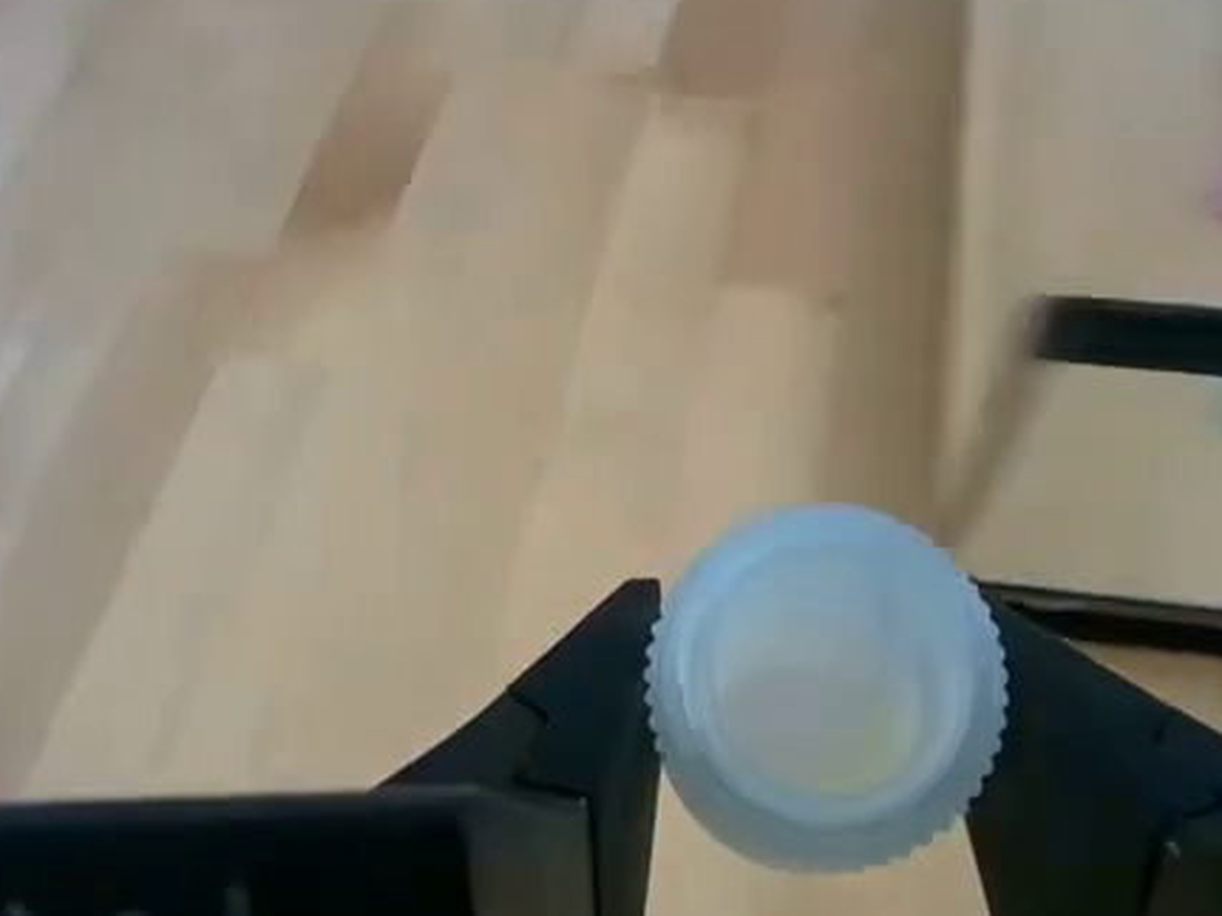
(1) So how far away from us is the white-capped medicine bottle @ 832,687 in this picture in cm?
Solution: about 8 centimeters
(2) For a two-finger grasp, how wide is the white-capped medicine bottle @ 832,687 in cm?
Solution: about 3 centimeters
